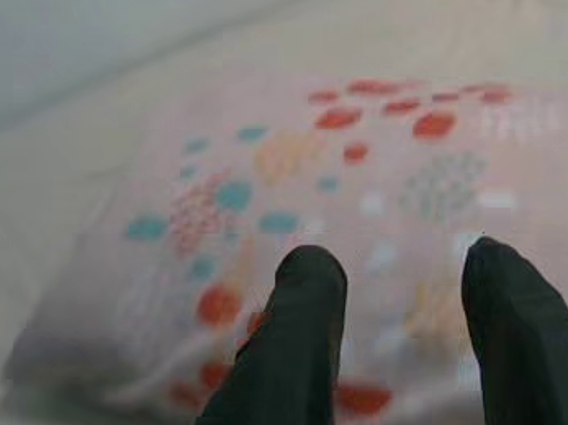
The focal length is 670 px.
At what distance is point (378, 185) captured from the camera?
458 mm

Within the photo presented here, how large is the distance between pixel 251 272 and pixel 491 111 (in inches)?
8.37

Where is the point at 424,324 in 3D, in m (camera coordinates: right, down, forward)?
(0.083, 0.066, 0.392)

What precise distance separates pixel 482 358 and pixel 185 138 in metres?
0.502

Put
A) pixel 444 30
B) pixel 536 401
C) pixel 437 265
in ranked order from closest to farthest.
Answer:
pixel 536 401, pixel 437 265, pixel 444 30

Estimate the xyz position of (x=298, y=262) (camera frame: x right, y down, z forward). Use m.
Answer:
(0.002, 0.008, 0.107)

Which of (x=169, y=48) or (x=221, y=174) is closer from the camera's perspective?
(x=221, y=174)

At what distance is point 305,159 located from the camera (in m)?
0.499

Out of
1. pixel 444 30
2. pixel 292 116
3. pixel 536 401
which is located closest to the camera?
pixel 536 401

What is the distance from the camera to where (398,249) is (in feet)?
1.387

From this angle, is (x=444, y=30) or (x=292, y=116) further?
(x=444, y=30)

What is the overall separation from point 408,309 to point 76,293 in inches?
10.20

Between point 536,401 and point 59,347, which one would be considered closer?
point 536,401

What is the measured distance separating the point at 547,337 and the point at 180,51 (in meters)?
1.009

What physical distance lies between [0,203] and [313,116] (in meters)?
0.467

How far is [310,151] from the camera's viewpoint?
504mm

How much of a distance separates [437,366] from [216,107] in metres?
0.327

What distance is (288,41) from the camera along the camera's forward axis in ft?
3.232

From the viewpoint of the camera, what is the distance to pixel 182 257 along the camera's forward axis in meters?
0.484

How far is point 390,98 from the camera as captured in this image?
54.1 cm

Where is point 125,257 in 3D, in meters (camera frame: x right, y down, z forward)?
(-0.117, 0.033, 0.505)

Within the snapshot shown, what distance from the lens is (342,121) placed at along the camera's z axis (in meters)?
0.524

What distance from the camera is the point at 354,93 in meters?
0.560
